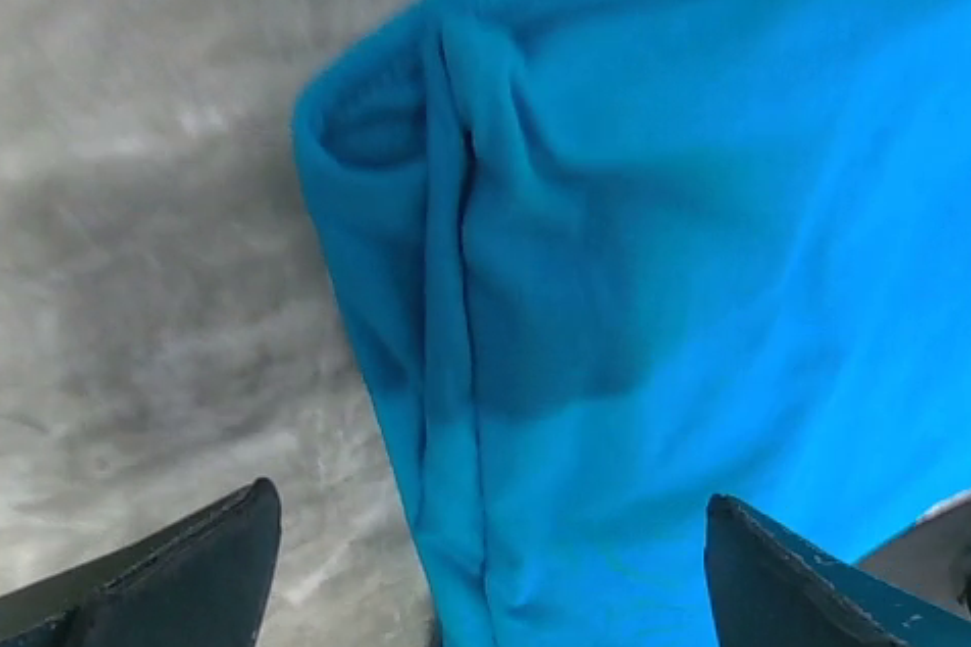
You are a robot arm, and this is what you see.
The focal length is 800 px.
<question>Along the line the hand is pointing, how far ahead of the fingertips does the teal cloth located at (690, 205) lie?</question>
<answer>About 5.6 cm</answer>
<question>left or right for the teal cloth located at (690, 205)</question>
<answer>Right</answer>
